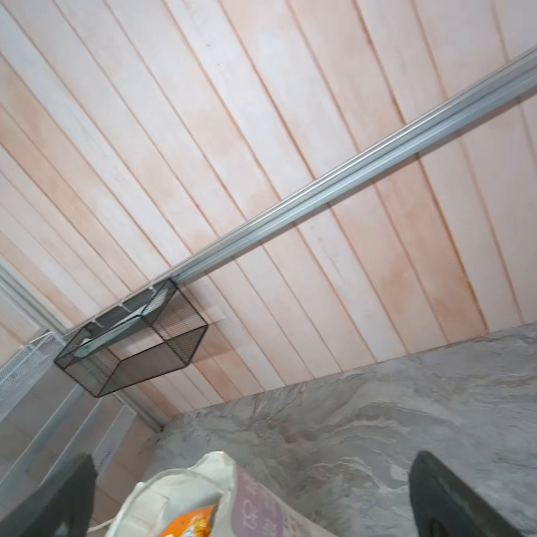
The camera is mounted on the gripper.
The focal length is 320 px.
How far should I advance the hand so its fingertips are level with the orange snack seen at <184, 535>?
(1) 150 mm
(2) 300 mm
1
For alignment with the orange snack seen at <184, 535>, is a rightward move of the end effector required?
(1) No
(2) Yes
1
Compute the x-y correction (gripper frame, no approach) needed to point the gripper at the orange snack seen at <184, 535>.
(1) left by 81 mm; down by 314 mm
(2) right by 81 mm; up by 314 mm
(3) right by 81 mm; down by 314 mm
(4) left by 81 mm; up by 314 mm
1
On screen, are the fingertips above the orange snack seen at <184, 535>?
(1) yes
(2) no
1
